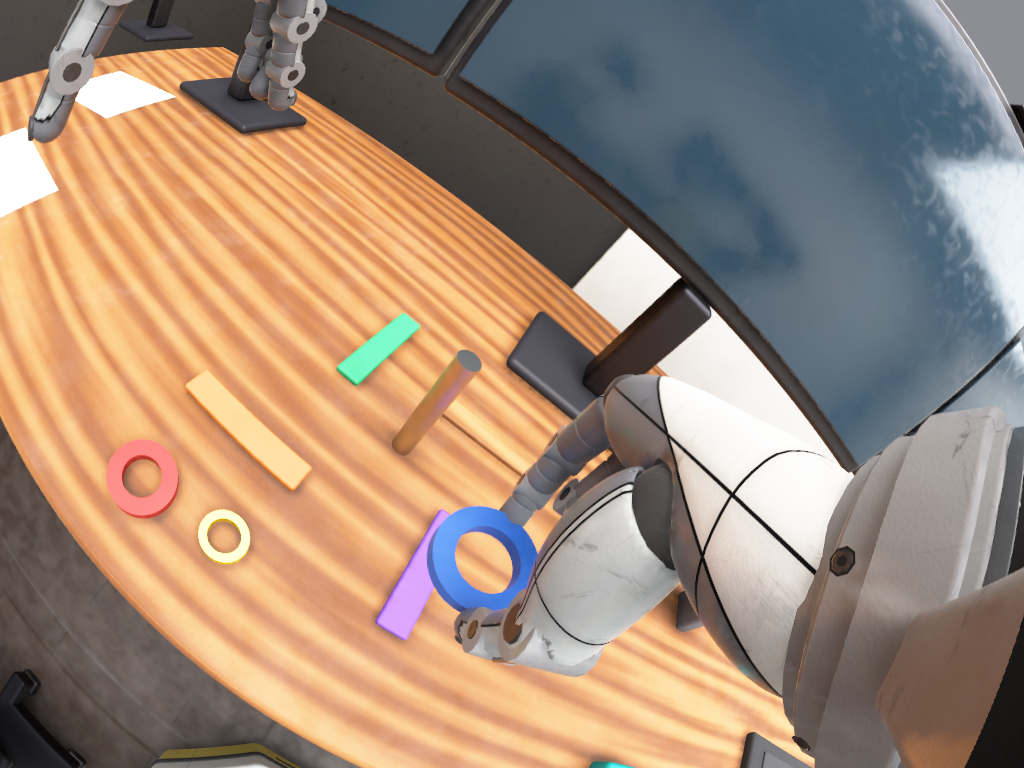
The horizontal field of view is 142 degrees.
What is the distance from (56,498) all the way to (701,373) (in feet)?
7.448

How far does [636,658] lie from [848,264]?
55.1cm

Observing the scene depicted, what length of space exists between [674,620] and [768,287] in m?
0.454

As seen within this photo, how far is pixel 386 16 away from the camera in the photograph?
427mm

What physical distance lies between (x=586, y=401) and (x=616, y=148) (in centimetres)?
35.5

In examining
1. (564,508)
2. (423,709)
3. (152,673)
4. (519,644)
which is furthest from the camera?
(152,673)

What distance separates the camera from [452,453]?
1.424ft

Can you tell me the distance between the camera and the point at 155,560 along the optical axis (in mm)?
202

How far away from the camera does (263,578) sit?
25.0 centimetres

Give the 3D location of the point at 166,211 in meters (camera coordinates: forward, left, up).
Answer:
(0.366, 0.441, 0.220)

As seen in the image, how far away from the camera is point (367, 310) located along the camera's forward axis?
1.591 feet

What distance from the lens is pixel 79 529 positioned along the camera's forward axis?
0.557 ft

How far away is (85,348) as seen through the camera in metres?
0.234

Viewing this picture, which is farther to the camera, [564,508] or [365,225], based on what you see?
[365,225]

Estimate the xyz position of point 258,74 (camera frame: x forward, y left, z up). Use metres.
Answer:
(0.147, 0.134, 0.164)

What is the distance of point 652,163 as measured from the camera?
16.61 inches

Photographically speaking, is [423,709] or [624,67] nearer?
[423,709]

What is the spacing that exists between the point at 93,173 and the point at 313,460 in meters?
0.542

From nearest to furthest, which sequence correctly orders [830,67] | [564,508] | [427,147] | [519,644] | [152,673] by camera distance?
[519,644] < [564,508] < [830,67] < [152,673] < [427,147]

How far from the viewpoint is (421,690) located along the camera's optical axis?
263 millimetres

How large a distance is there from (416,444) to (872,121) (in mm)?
645

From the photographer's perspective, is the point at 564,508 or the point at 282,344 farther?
the point at 282,344

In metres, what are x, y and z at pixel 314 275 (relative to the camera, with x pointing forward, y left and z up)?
(0.465, 0.246, 0.135)
